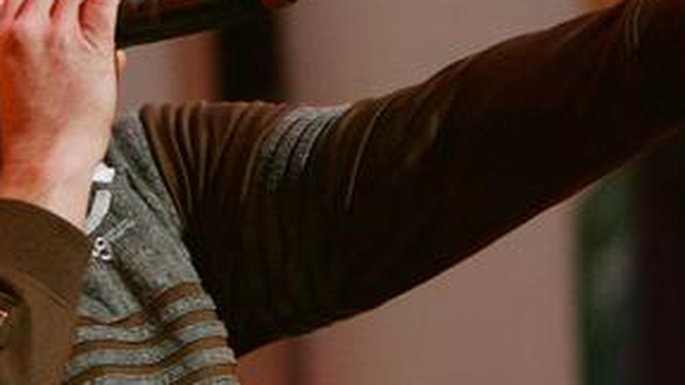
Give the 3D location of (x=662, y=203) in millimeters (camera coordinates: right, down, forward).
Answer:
(409, 14, 6136)

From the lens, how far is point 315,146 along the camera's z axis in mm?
3183

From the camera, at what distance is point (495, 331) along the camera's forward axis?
756 centimetres

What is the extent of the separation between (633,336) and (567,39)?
10.9 ft

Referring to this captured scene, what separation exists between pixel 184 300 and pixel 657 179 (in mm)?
3173

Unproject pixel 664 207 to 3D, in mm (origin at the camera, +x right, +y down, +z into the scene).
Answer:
(412, 20, 6129)

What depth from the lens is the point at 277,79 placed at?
7.58 meters

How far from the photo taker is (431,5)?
7.94 m

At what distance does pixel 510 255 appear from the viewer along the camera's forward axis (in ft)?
24.8

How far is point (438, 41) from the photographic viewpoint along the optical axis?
7893 mm

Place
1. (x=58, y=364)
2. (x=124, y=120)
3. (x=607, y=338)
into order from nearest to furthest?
(x=58, y=364), (x=124, y=120), (x=607, y=338)

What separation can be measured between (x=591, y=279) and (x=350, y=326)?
1060mm

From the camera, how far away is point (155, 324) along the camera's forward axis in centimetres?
301

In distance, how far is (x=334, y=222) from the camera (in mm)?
3133

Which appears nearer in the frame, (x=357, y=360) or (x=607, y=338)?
(x=607, y=338)

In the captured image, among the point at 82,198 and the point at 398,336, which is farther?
the point at 398,336

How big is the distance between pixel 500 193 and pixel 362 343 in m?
4.61

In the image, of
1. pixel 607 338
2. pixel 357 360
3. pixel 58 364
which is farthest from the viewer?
pixel 357 360

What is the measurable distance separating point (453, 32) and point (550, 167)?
4.90 m

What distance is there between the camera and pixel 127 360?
116 inches

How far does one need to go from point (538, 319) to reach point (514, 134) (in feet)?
14.8

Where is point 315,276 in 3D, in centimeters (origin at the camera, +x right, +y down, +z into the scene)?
(-2, 6, 316)

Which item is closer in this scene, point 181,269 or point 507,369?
point 181,269
